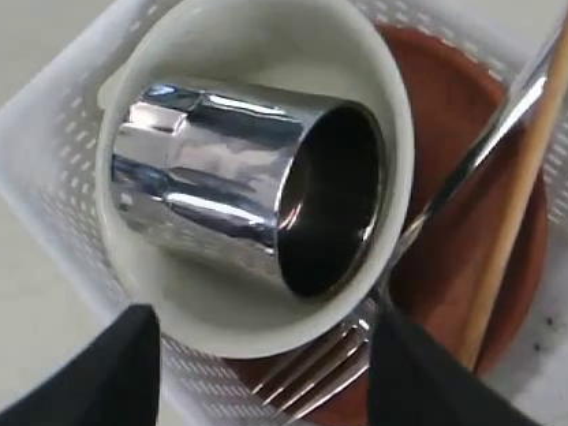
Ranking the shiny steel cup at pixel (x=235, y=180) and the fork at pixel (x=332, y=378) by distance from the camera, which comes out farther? The fork
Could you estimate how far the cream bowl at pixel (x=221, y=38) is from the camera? 24 cm
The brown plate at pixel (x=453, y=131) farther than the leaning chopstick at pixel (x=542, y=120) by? 4 cm
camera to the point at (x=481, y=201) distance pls 23 cm
